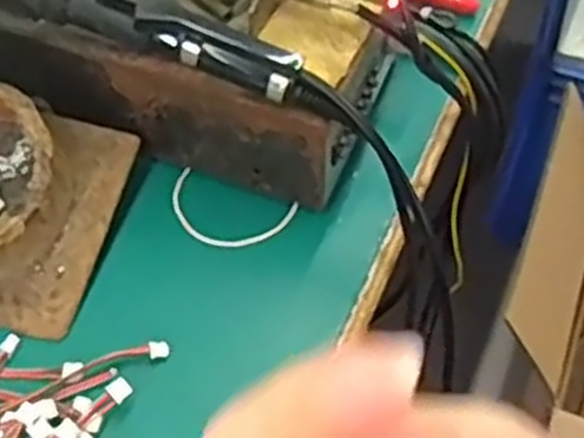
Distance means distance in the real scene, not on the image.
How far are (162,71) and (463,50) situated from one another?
0.582 ft

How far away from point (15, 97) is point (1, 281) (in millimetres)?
82

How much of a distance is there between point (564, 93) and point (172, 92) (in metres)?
0.70

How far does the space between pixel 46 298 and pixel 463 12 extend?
27.3cm

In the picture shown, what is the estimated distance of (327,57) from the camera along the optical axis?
38.1 cm

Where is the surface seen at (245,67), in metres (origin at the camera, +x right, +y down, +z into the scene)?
(-0.018, -0.060, 0.358)

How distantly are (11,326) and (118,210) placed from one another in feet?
0.23

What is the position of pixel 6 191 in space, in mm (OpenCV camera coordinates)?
(-132, -13, 415)

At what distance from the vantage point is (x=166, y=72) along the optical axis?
38.1 cm

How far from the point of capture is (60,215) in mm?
405

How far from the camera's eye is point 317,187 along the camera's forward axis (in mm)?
404

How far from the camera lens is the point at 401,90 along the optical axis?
476 mm

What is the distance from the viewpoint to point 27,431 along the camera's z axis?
35.3 cm

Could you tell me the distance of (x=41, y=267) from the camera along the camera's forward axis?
0.40m

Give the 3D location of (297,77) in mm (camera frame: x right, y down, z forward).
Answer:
(2, -57, 356)

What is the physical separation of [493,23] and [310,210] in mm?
167

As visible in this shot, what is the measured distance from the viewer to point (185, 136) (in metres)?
0.42

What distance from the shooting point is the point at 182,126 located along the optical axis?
41.0 centimetres
